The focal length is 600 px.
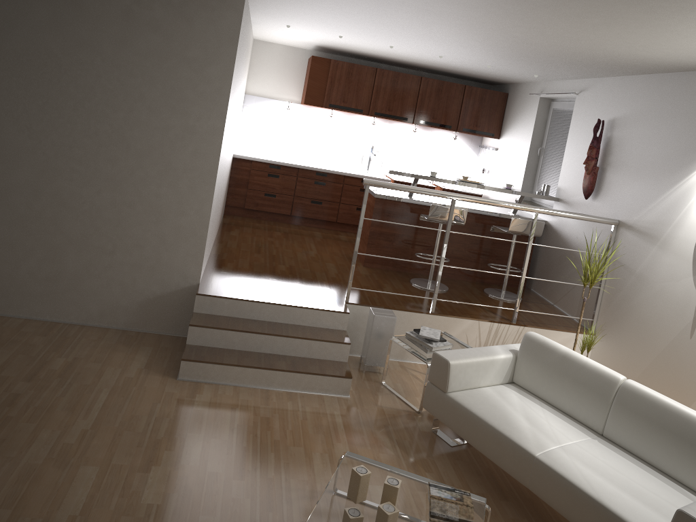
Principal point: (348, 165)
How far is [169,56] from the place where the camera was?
457 cm

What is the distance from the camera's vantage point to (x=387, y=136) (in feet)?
28.1

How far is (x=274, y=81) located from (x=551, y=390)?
566 cm

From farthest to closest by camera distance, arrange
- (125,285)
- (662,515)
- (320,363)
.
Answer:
(125,285), (320,363), (662,515)

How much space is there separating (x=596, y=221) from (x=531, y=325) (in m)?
1.08

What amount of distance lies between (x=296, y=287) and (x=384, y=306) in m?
0.78

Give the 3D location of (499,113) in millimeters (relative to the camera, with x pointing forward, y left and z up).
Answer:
(8095, -2057, 715)

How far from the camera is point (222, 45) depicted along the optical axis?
4619 mm

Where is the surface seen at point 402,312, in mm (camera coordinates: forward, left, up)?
(5061, -459, -1252)

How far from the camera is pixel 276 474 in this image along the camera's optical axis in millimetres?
3232

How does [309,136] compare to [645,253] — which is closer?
[645,253]

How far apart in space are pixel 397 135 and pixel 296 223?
1.97m

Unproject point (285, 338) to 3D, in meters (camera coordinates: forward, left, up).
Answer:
(4.42, 0.47, -1.28)

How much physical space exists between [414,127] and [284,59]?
6.84ft

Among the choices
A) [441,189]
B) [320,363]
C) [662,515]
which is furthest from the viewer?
[441,189]

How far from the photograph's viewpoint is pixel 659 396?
335cm

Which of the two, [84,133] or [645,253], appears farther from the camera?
[645,253]

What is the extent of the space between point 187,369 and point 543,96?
16.6ft

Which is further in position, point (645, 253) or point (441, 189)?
point (441, 189)

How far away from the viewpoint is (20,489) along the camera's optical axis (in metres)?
2.78

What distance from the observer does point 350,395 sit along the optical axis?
4.30 metres

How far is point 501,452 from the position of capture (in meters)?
3.34

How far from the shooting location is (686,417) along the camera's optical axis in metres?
3.19
